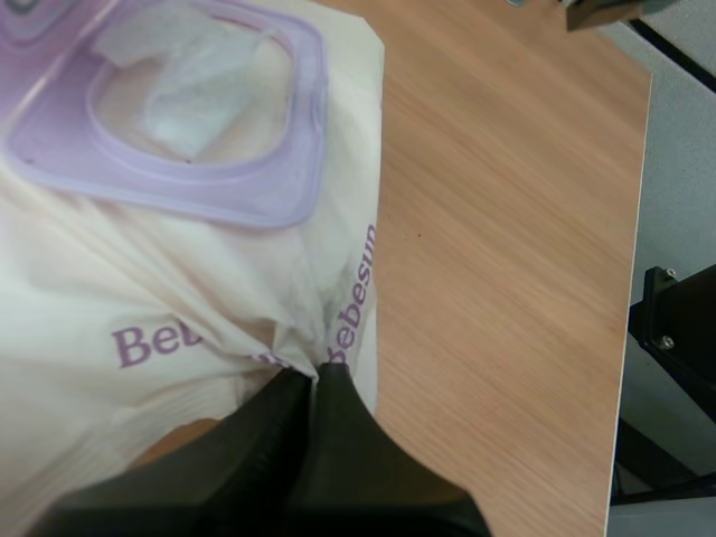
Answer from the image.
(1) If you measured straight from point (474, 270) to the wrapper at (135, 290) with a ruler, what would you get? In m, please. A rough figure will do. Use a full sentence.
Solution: The Euclidean distance from point (474, 270) to the wrapper at (135, 290) measures 0.18 metres.
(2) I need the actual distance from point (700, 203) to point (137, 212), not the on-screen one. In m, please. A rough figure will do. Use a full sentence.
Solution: Point (137, 212) lies at a distance from point (700, 203) of about 0.87 metres.
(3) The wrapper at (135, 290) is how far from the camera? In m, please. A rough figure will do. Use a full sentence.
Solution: Seen from the camera, the wrapper at (135, 290) lies at a depth of 0.11 metres.
